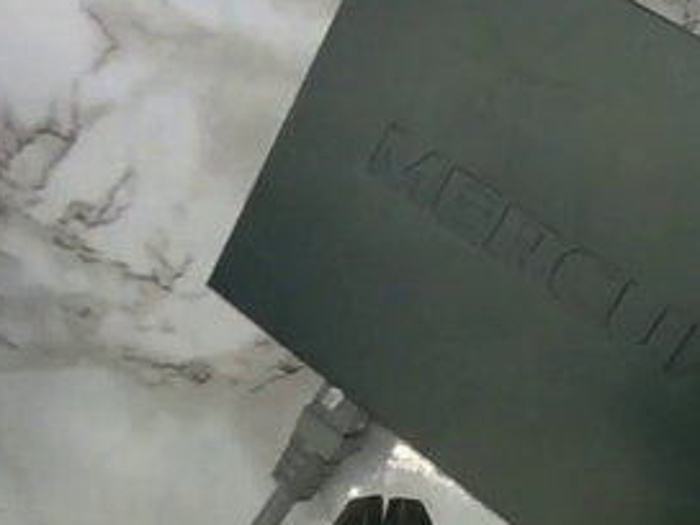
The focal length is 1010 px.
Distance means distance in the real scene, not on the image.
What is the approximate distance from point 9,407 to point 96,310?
0.049 metres

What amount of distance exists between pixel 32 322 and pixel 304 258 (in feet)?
0.395

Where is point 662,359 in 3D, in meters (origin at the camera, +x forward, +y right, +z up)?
(0.185, 0.059, -0.018)

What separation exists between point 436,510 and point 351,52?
10.6cm

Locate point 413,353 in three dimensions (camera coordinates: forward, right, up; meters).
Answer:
(0.213, 0.013, -0.019)

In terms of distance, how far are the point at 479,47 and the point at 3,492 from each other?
0.685 ft

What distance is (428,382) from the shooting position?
0.691ft

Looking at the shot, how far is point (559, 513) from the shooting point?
0.637ft

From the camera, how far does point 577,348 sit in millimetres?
193

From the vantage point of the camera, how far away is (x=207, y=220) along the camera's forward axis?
0.903 ft

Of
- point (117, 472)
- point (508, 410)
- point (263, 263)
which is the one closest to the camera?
point (508, 410)

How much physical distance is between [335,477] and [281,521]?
0.018 meters

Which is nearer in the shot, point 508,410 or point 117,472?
point 508,410

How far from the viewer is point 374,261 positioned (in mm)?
218

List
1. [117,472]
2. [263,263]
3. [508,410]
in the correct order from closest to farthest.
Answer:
1. [508,410]
2. [263,263]
3. [117,472]

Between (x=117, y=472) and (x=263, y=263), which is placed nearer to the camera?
(x=263, y=263)

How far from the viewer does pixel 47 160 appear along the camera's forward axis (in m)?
0.307

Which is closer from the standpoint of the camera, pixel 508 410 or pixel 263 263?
pixel 508 410

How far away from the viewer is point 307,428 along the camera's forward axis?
0.236 meters

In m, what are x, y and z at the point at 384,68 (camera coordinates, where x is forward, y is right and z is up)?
(0.218, 0.008, 0.040)

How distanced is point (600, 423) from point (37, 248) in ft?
0.615

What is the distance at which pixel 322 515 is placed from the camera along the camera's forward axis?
254mm

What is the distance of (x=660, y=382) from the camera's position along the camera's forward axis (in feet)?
0.606
